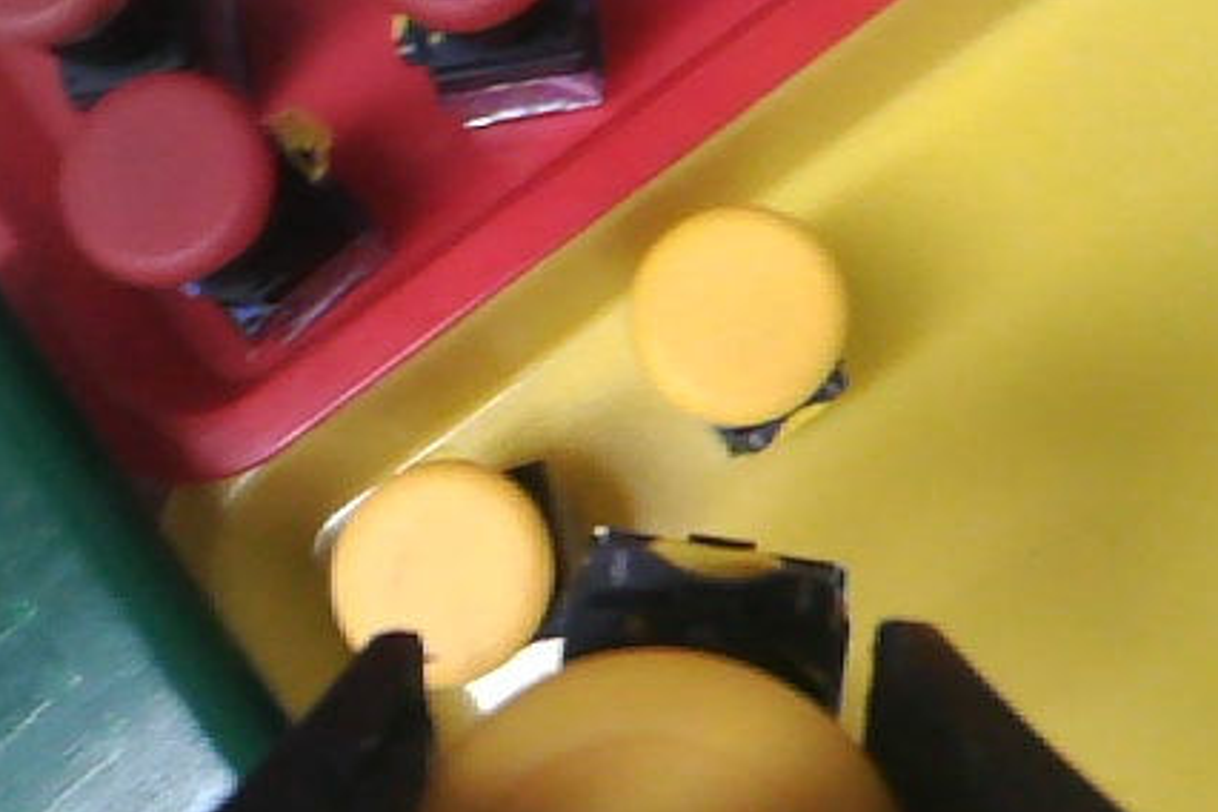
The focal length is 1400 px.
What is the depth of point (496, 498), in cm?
24.3
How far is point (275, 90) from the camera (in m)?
0.330
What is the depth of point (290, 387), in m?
0.290
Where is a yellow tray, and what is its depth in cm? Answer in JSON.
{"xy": [1187, 187], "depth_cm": 31.4}
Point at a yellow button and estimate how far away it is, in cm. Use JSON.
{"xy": [736, 293], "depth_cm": 24.3}
